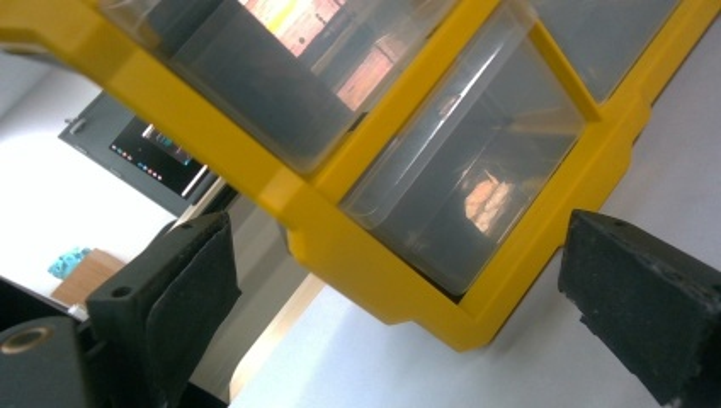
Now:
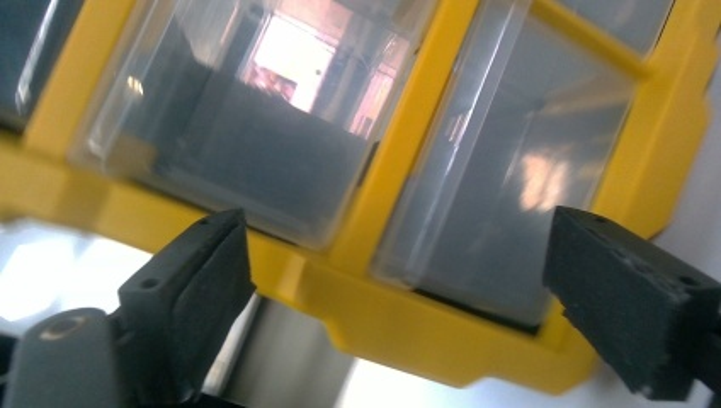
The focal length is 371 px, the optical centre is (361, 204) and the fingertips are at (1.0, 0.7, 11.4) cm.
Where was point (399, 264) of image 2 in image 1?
[367, 206]
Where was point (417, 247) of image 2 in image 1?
[384, 196]
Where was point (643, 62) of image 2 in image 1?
[596, 108]
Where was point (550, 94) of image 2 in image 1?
[519, 115]
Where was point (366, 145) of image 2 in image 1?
[354, 113]
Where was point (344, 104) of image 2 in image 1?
[335, 62]
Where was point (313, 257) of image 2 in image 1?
[297, 176]
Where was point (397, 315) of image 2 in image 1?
[354, 245]
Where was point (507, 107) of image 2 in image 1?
[480, 117]
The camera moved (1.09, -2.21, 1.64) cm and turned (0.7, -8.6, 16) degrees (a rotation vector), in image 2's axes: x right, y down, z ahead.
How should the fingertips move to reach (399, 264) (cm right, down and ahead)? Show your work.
Match in image 1: (367, 206)
Lens distortion: small
Corrected for the turn = (367, 206) rotated by (-0.7, 8.6, -16) degrees = (423, 201)
Parallax in y = 201 - 264 = -63 px
Pixels from centre = 201 - 204 = -3 px
Depth = (focal length * move down - pixels from centre * move ahead) / parallax = (371 * (-2.21) - (-3) * 1.64) / (-63) = (-819.91 - (-4.92)) / (-63) = -814.99 / (-63) = 12.9 cm
Right of the camera = (x - centre x) * depth / focal length = (399 - 361) * 12.9 / 371 = 1.3 cm
Down from the camera = (y - centre y) * depth / focal length = (264 - 204) * 12.9 / 371 = 2.1 cm
From the fingertips = (right, down, depth) - fingertips = (1.3, 2.1, 12.9) - (1.0, 0.7, 11.4) = (0.3, 1.4, 1.5) cm
Between the fingers? maybe
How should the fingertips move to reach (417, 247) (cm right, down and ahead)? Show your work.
Match in image 1: (384, 196)
Lens distortion: small
Corrected for the turn = (384, 196) rotated by (-0.7, 8.6, -16) degrees = (438, 186)
Parallax in y = 186 - 247 = -61 px
Pixels from centre = 186 - 204 = -18 px
Depth = (focal length * move down - pixels from centre * move ahead) / parallax = (371 * (-2.21) - (-18) * 1.64) / (-61) = (-819.91 - (-29.52)) / (-61) = -790.39 / (-61) = 13.0 cm
Right of the camera = (x - centre x) * depth / focal length = (417 - 361) * 13.0 / 371 = 2.0 cm
Down from the camera = (y - centre y) * depth / focal length = (247 - 204) * 13.0 / 371 = 1.5 cm
From the fingertips = (right, down, depth) - fingertips = (2.0, 1.5, 13.0) - (1.0, 0.7, 11.4) = (1.0, 0.8, 1.6) cm
Between the fingers? maybe
